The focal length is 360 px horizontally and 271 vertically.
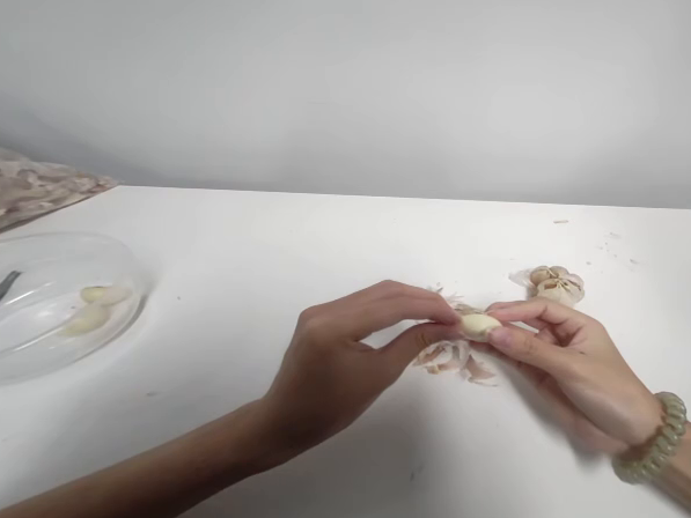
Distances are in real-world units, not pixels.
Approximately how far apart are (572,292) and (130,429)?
32.0cm

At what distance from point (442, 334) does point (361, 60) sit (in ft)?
1.836

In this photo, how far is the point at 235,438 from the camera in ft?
0.706

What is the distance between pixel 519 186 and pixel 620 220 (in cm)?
19.8

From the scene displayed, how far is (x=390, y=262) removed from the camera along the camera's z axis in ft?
1.250

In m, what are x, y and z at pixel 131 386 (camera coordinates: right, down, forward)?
(-0.131, 0.107, 0.327)

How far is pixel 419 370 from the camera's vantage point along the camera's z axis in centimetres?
29.3

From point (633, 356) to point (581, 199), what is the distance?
1.250ft

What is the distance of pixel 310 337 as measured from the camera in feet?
0.662

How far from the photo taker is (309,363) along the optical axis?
20.3 cm

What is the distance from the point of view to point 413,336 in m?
0.220

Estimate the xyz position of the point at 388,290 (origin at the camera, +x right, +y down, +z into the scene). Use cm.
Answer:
(2.4, 2.4, 21.8)

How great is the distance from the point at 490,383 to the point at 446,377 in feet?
0.105

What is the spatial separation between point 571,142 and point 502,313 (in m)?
0.469

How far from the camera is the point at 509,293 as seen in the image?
0.328 metres

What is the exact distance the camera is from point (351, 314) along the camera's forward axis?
202mm

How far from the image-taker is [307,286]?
14.85 inches

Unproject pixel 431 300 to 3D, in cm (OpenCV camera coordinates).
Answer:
(4.8, 3.2, 21.5)
